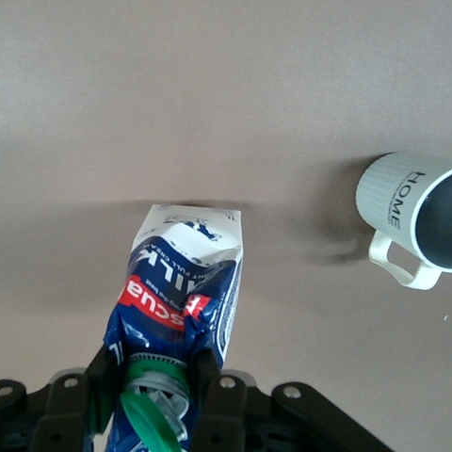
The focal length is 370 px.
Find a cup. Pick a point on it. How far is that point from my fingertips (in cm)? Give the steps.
Where the fingertips would meet: pixel (158, 368), depth ≈ 16.4 cm
Cup: pixel (419, 200), depth ≈ 25.2 cm
Ahead = object depth − fingertip depth = 25.2 − 16.4 = 8.8 cm
Right of the fingertips ≈ 17.6 cm
Down from the fingertips ≈ -8.3 cm
Straight-line distance = √(ahead² + right² + down²) = √(8.8² + 17.6² + (-8.3)²) = 21.4 cm
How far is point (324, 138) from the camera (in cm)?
33.4
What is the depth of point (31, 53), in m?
0.314
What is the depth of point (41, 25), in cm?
30.7
